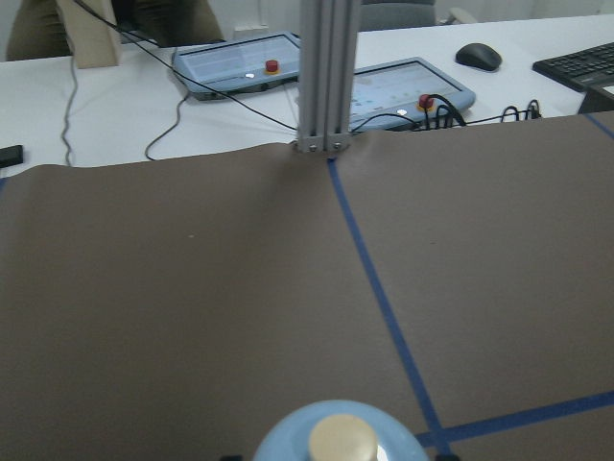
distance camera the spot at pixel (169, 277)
42.8 cm

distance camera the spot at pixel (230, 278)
42.6 cm

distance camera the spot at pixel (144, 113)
87.7 cm

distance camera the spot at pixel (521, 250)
45.0 cm

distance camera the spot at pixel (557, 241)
45.8 cm

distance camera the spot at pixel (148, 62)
105.5 cm

